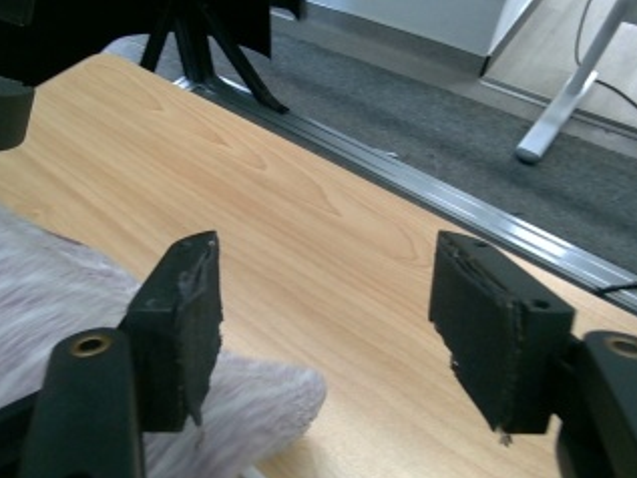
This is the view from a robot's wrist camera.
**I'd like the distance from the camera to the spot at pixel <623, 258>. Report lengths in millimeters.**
1111 mm

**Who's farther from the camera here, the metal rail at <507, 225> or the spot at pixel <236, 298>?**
the metal rail at <507, 225>

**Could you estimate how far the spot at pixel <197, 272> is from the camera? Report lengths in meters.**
0.083 m

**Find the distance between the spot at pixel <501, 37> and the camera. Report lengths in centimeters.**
147.3 cm

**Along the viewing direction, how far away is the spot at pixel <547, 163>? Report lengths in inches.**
50.4 in

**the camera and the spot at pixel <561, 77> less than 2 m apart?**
yes

